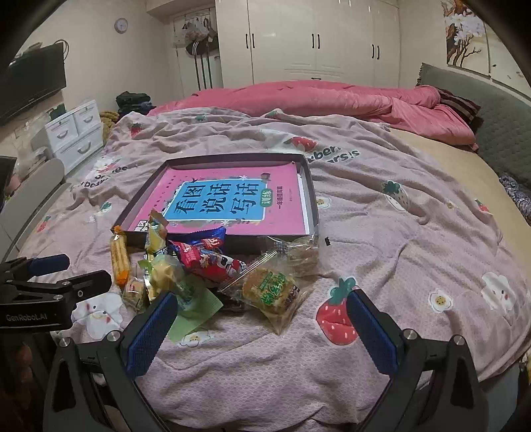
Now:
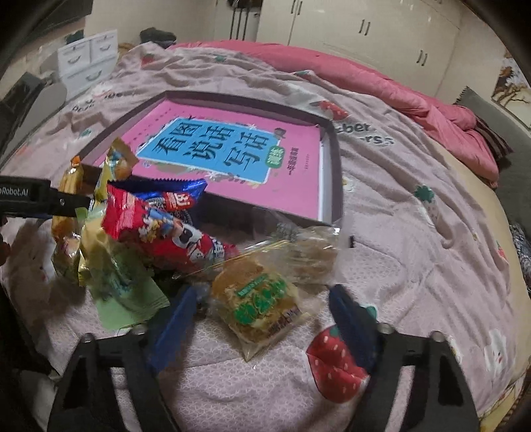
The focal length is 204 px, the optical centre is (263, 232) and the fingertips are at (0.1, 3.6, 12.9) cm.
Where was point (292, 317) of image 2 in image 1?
[296, 294]
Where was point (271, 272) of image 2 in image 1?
[274, 271]
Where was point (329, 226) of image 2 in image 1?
[309, 235]
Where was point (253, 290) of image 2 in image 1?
[267, 284]
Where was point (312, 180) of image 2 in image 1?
[297, 208]
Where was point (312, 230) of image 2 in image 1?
[297, 240]
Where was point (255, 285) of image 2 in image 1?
[267, 280]
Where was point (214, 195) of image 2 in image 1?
[231, 235]
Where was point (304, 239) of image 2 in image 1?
[292, 247]
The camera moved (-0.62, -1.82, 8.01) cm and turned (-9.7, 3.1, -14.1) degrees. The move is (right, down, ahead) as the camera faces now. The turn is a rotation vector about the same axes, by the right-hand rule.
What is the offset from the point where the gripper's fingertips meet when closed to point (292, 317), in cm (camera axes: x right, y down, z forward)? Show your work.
Match in image 1: (296, 294)
Lens distortion: small
With the camera's turn undone = (296, 294) rotated by (9.7, -3.1, 14.1) degrees = (273, 262)
Parallax in y = 262 - 317 = -55 px
Pixels from centre = 262 - 232 = 30 px
Depth = (focal length * move down - pixels from centre * move ahead) / parallax = (204 * (-1.82) - 30 * 8.01) / (-55) = (-371.28 - 240.3) / (-55) = -611.58 / (-55) = 11.1 cm
Right of the camera: about 1.7 cm
Down from the camera: about 5.0 cm
From the fingertips = (right, down, depth) - fingertips = (1.7, 5.0, 11.1) - (0.1, 3.6, 12.9) = (1.6, 1.4, -1.8) cm
Would the fingertips close on that exact spot? yes
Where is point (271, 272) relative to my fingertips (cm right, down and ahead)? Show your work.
Match in image 1: (274, 271)
Lens distortion: small
With the camera's turn undone = (274, 271) rotated by (9.7, -3.1, 14.1) degrees = (257, 236)
Parallax in y = 236 - 272 = -36 px
Pixels from centre = 236 - 232 = 4 px
Depth = (focal length * move down - pixels from centre * move ahead) / parallax = (204 * (-1.82) - 4 * 8.01) / (-36) = (-371.28 - 32.04) / (-36) = -403.32 / (-36) = 11.2 cm
Right of the camera = (x - centre x) * depth / focal length = (271 - 263) * 11.2 / 204 = 0.4 cm
Down from the camera = (y - centre y) * depth / focal length = (272 - 232) * 11.2 / 204 = 2.2 cm
From the fingertips = (right, down, depth) - fingertips = (0.4, 2.2, 11.2) - (0.1, 3.6, 12.9) = (0.3, -1.4, -1.7) cm
Would the fingertips close on that exact spot? maybe
